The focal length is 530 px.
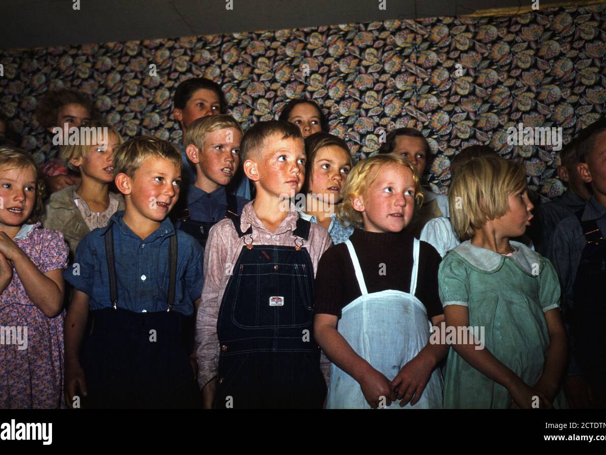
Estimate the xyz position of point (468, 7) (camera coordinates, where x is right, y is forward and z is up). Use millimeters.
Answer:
(1403, 4506, 1864)

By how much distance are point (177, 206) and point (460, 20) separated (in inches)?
124

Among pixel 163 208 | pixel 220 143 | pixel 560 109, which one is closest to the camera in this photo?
pixel 163 208

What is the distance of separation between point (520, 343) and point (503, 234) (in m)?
0.46

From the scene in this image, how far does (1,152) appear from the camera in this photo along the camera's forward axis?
240 centimetres

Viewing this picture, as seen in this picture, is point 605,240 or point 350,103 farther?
point 350,103

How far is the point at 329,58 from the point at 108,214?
272 centimetres

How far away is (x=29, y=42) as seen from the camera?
527 cm

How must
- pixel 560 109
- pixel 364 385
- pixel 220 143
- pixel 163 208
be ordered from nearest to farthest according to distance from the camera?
pixel 364 385, pixel 163 208, pixel 220 143, pixel 560 109

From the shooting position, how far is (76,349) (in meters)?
2.25

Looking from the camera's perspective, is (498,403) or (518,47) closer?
(498,403)

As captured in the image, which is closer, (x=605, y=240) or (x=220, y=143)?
(x=605, y=240)

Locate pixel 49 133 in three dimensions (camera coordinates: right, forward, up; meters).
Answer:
(-2.48, 5.23, 0.92)

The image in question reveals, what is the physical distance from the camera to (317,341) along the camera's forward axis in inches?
81.0

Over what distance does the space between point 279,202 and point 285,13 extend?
2.81m

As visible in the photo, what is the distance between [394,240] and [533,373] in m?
0.73

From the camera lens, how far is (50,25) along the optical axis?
4.90 meters

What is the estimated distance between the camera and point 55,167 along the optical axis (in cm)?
398

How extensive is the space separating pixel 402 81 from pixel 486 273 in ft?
9.62

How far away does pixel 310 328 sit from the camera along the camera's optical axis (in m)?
2.16

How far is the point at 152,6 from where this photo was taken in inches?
175

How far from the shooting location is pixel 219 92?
3989mm

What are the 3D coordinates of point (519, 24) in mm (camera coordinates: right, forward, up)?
(1847, 4542, 1732)
